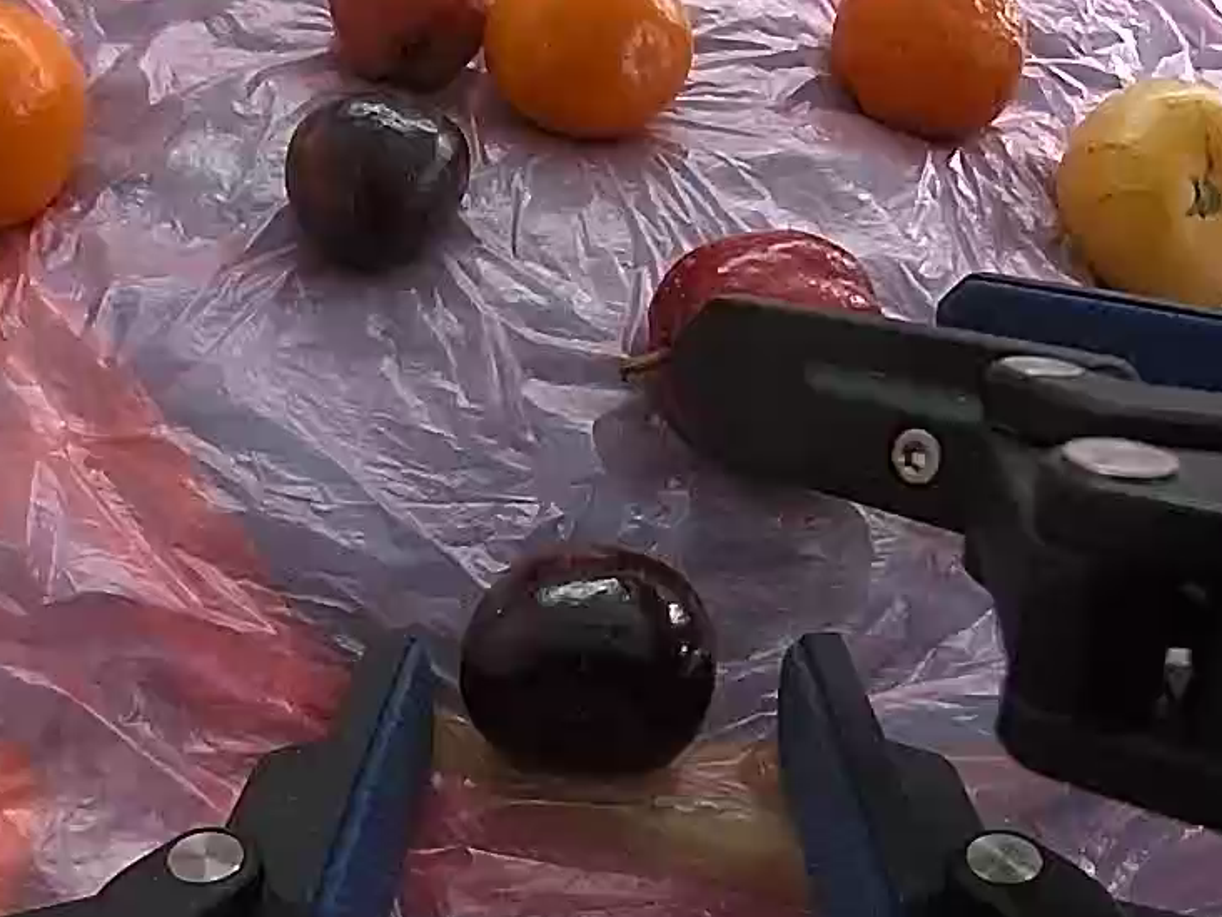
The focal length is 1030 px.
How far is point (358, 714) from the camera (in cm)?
9.9
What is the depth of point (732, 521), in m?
0.138
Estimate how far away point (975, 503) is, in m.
0.082
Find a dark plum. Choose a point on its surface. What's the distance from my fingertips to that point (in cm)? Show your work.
Where the fingertips would meet: at (593, 668), depth: about 13.1 cm
Dark plum: at (586, 658), depth: about 10.9 cm
Ahead = object depth - fingertip depth = 10.9 - 13.1 = -2.2 cm
Right of the fingertips: about -0.1 cm
Down from the fingertips: about -0.7 cm
Distance = sqrt(ahead^2 + right^2 + down^2) = sqrt((-2.2)^2 + (-0.1)^2 + (-0.7)^2) = 2.3 cm
